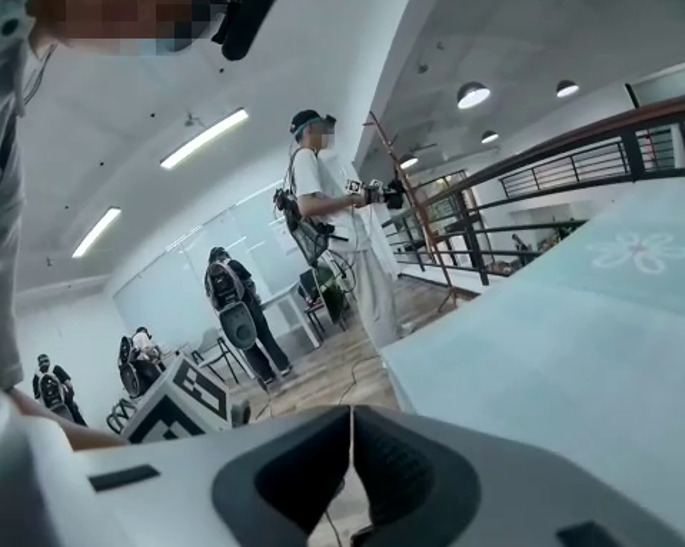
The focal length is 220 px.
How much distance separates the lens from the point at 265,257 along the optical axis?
3.491 meters

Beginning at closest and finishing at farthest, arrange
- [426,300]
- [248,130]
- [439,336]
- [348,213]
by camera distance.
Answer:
[439,336] → [348,213] → [426,300] → [248,130]

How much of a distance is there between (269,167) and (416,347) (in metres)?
3.961

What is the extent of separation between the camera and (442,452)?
0.199 ft

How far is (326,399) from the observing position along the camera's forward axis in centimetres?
138.7

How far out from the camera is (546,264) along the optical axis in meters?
0.248

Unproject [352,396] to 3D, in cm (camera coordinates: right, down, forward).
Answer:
(6.2, 81.4, 128.8)

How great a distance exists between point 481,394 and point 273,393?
82.43 inches

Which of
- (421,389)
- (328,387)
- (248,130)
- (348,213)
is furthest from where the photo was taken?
(248,130)

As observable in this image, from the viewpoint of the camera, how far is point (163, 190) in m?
3.135

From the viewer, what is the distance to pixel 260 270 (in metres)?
3.483

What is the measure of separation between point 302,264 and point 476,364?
3470 mm

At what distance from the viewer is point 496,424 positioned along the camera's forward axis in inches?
4.04

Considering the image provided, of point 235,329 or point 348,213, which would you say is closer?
point 348,213

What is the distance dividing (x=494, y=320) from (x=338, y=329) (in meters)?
2.570

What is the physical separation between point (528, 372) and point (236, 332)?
7.476 ft

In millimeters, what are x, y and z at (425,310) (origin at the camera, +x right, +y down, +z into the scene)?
(817, 357, 2007)

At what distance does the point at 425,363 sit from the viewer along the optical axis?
0.205 meters

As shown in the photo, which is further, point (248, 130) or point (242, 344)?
point (248, 130)

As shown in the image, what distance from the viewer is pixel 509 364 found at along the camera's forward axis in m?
0.143

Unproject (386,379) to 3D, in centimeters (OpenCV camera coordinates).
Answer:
(29.3, 69.9, 130.3)

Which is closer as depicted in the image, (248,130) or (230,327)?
(230,327)

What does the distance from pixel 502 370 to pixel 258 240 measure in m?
3.729
